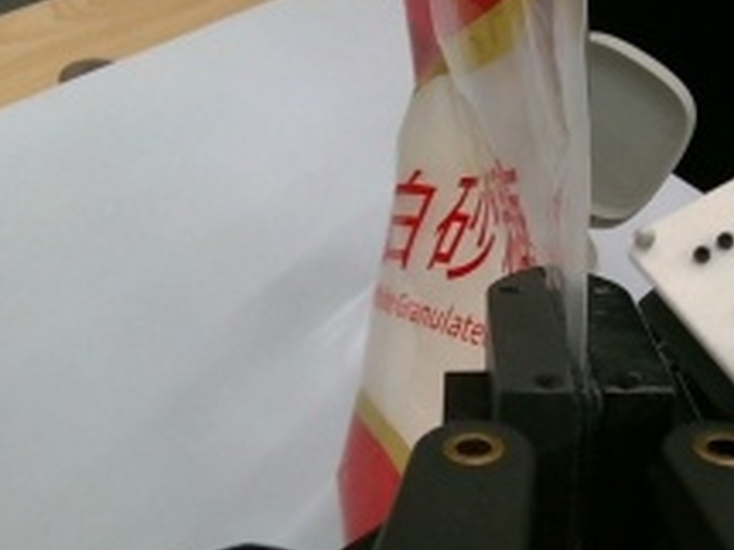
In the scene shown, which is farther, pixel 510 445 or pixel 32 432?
pixel 32 432

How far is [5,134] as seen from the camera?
17.32 inches

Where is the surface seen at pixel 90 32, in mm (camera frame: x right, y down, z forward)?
(-183, -163, 544)

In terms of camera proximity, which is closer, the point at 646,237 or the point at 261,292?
the point at 646,237

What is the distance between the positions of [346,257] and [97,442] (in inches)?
6.58

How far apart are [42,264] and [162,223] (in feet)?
0.205

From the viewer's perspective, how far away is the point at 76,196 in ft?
1.388

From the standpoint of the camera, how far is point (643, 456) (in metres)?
0.078

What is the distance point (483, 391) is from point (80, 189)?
1.239 ft

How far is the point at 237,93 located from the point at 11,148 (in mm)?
138

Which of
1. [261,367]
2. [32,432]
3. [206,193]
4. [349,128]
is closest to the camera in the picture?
[32,432]

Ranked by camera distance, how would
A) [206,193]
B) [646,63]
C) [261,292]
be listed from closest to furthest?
[646,63], [261,292], [206,193]

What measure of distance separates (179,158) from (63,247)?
0.091 meters

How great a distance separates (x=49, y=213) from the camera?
0.411 m

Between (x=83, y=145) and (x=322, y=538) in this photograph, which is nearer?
(x=322, y=538)

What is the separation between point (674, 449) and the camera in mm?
70

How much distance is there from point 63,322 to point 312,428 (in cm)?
12.6

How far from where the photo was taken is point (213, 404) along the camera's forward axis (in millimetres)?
358

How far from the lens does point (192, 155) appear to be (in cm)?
46.3

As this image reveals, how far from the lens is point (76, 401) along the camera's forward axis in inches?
13.63

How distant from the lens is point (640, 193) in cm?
33.1

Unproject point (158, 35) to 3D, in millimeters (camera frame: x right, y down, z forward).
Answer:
(-143, -167, 559)

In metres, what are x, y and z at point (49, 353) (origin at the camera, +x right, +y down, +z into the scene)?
(-0.142, 0.036, 0.359)
